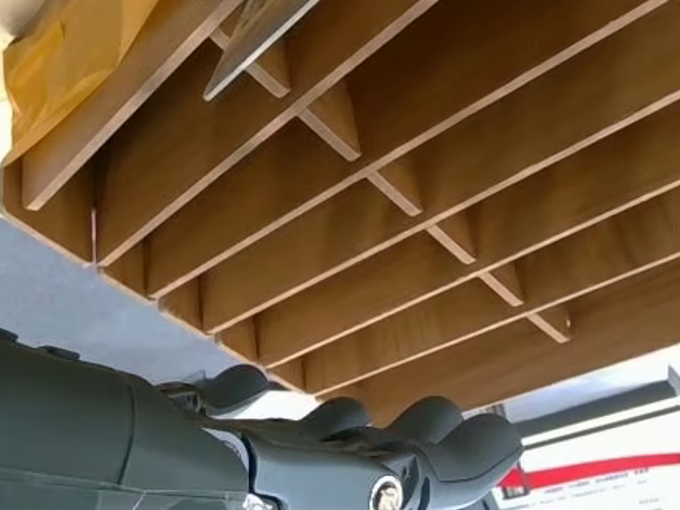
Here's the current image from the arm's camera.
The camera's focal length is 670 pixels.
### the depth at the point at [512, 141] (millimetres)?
173

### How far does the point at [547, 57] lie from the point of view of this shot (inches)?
5.8

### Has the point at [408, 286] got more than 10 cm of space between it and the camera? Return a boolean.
true

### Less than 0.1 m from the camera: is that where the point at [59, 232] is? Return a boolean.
false

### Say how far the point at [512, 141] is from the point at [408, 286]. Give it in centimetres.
6.3

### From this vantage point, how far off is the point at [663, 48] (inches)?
6.0

